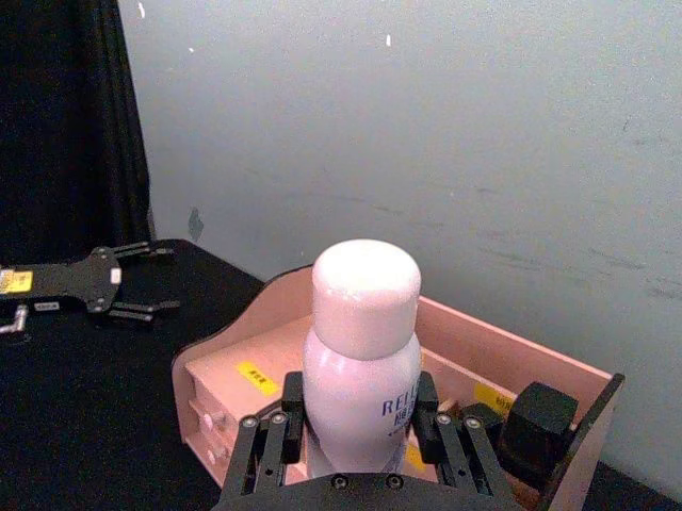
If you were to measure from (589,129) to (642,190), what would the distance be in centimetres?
6.2

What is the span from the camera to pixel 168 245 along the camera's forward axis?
0.876 metres

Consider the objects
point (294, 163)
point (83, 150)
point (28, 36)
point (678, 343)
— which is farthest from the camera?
point (83, 150)

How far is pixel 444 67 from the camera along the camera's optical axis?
1.337ft

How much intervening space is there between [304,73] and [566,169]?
0.347 metres

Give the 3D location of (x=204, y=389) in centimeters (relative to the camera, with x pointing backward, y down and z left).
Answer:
(-33.5, 10.7, 10.8)

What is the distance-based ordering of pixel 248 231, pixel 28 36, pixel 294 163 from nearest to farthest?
pixel 294 163, pixel 248 231, pixel 28 36

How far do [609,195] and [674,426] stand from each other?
0.648 ft

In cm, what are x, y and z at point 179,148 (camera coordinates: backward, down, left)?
(-84.0, -21.6, 31.8)

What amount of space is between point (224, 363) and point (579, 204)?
0.332 metres

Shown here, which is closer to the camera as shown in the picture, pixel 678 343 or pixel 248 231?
pixel 678 343

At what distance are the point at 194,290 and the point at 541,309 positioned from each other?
20.33 inches

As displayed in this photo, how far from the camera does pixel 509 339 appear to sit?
315 mm

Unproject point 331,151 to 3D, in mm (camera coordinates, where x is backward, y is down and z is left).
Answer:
(-543, -135, 8)

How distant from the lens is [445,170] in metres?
0.435

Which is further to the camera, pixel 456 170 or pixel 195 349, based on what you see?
pixel 456 170

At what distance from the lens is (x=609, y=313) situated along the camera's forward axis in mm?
356

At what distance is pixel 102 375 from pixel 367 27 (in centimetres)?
48.8

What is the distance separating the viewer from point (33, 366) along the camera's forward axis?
476 mm

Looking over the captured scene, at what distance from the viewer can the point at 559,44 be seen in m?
0.334

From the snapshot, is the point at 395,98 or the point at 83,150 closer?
the point at 395,98

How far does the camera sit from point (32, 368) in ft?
1.554

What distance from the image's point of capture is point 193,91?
0.749 metres
